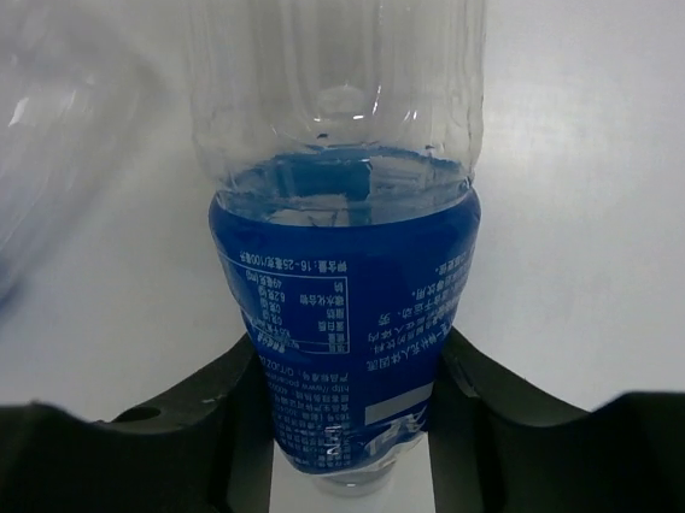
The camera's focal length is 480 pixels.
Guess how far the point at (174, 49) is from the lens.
0.162 meters
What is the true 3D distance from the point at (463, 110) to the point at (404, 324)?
0.094 meters
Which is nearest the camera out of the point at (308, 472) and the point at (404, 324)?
the point at (404, 324)
